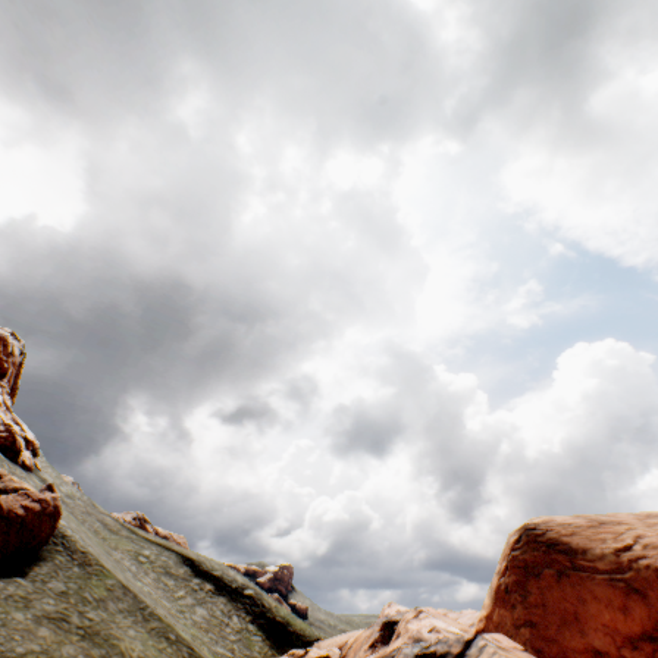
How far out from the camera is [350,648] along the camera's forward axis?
3294 cm

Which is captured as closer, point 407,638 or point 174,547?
point 407,638

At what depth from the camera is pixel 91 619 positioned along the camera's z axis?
1186 inches

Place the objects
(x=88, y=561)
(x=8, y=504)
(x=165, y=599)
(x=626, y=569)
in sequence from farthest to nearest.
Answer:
1. (x=165, y=599)
2. (x=88, y=561)
3. (x=8, y=504)
4. (x=626, y=569)

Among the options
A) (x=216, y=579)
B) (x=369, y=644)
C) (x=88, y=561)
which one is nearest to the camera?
(x=369, y=644)

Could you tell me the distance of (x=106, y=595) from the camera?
33.4 m

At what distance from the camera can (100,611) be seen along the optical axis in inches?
1234

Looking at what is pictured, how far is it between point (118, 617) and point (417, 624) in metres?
20.8

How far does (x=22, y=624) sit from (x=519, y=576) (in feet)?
83.8

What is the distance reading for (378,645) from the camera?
2922 cm

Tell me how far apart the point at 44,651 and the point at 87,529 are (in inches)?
1123

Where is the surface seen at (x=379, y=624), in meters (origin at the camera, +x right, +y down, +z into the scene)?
(3.56, 19.10, 30.80)

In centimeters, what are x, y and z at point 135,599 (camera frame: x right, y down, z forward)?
(-1303, 1874, 3479)

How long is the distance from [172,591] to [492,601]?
42480 mm

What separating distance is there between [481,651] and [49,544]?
104ft

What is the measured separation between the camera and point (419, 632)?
19.5 m

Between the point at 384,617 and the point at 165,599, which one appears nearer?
the point at 384,617

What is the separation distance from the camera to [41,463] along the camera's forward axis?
6234 cm

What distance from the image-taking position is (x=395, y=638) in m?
21.9

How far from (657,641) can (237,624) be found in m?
46.2

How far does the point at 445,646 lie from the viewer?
17.2 metres

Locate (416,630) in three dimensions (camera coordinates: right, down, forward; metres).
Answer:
(3.83, 12.59, 19.75)

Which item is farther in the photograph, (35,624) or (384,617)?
(384,617)
